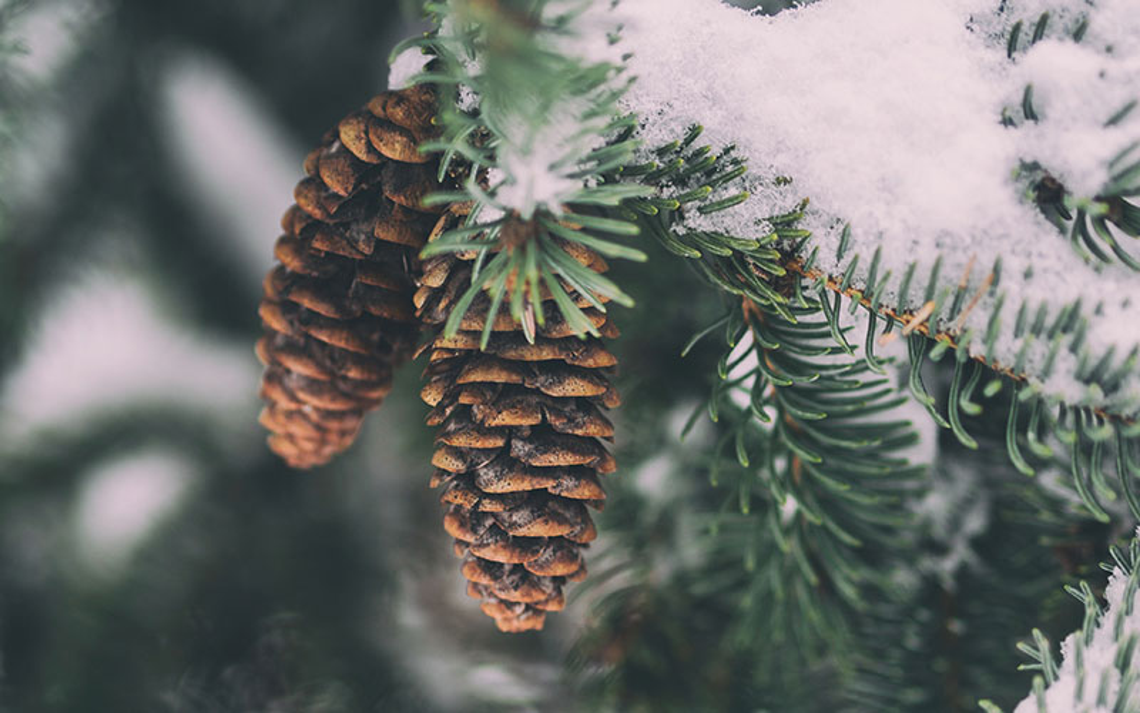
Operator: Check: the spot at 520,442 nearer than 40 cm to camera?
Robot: Yes.
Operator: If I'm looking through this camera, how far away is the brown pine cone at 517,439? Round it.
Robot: Depth: 19 cm.
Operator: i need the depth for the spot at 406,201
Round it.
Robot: Its depth is about 19 cm.
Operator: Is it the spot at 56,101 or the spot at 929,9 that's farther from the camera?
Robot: The spot at 56,101, by depth.
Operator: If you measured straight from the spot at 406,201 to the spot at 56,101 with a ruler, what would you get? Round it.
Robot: Somewhere around 17 cm.
